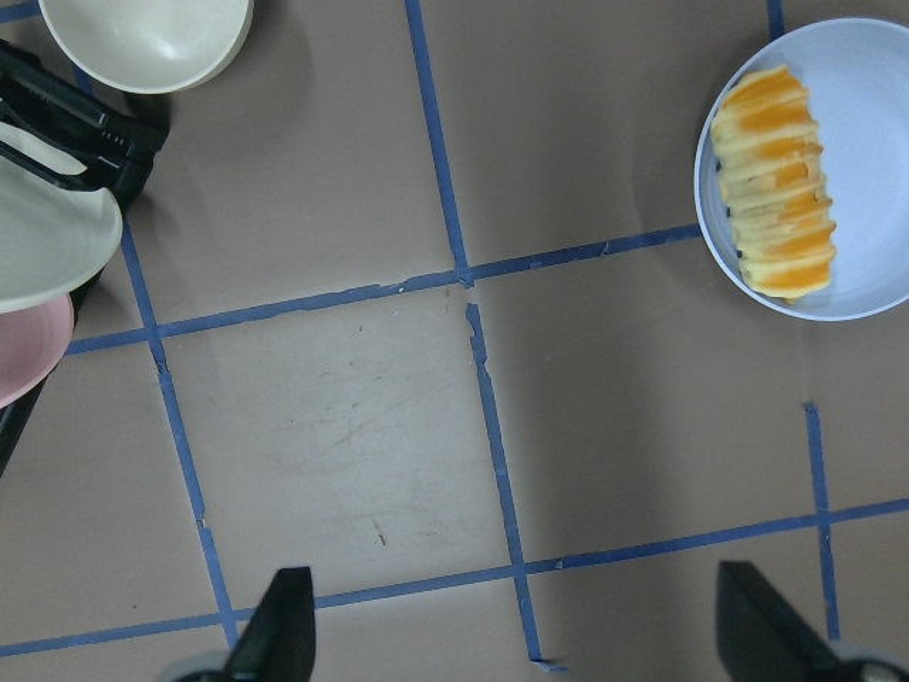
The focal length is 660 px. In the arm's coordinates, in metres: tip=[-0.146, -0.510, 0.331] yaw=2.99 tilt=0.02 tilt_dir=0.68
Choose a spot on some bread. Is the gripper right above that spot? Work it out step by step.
Bread: at (769, 149)
Going straight down, the gripper lands at: (483, 362)
Offset right in the picture ≈ 0.184 m
Offset up in the picture ≈ 0.142 m
Picture right, in the arm's axes = (cos(yaw), sin(yaw)) = (cos(2.99), sin(2.99)) = (-0.989, 0.151)
Picture up, in the arm's axes = (-sin(yaw), cos(yaw)) = (-0.151, -0.989)
Move = offset right · picture right + offset up · picture up = 0.184 · (-0.989, 0.151) + 0.142 · (-0.151, -0.989) = (-0.203, -0.113) m
Target = tip + move = (-0.146, -0.510) + (-0.203, -0.113) = (-0.349, -0.623) m
Distance to move = √((-0.203)² + (-0.113)²) = 0.232 m
Lined up (within 0.02 m)? 0.232 ≥ 0.02, so no
